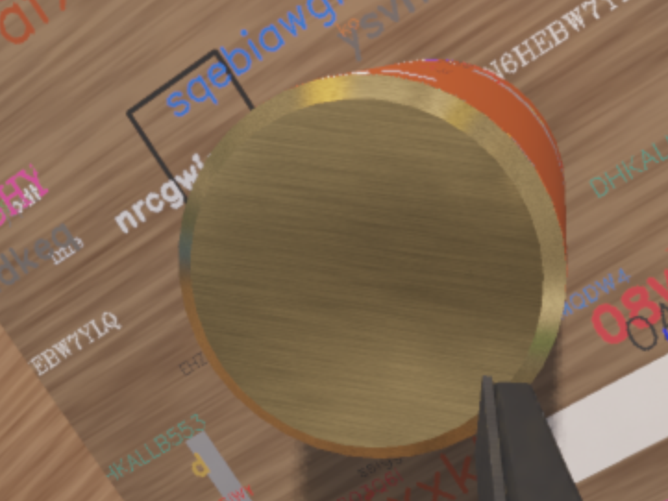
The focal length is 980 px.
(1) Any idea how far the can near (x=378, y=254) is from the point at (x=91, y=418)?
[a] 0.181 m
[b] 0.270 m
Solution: [a] 0.181 m
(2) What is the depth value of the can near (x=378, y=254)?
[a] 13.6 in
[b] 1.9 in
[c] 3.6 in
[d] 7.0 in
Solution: [d] 7.0 in
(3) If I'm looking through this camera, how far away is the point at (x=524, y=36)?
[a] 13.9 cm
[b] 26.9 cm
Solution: [b] 26.9 cm
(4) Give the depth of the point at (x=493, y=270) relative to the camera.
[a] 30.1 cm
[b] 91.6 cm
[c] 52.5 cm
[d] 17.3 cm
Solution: [d] 17.3 cm
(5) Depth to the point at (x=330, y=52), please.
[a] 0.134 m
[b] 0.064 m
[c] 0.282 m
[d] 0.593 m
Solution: [c] 0.282 m
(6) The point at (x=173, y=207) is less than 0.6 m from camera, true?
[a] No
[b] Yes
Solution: [b] Yes
